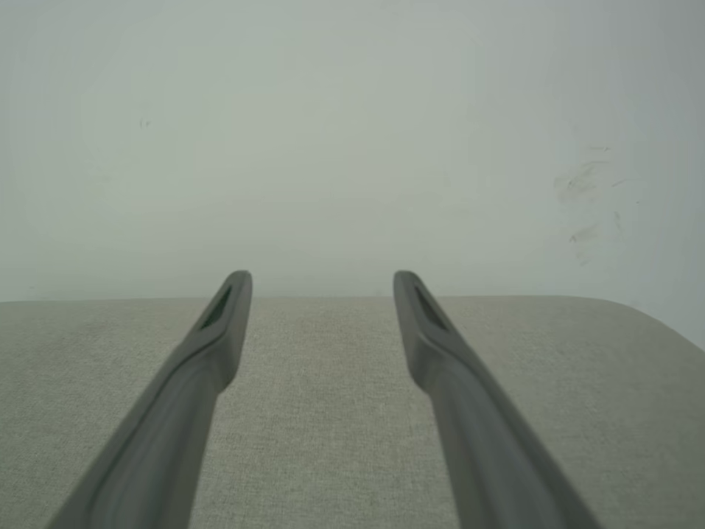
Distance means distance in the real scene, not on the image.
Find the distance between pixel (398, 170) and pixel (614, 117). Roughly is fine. 33 centimeters
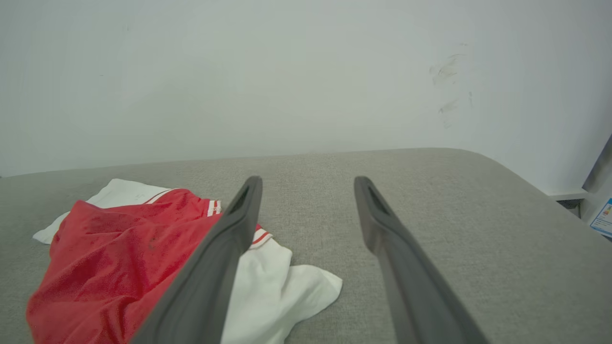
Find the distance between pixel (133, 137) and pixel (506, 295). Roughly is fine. 81 centimeters
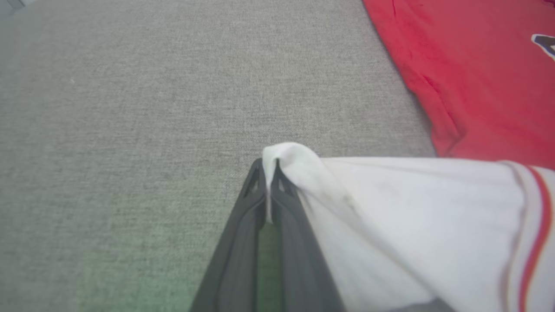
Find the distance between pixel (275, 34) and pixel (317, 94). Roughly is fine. 7 centimeters
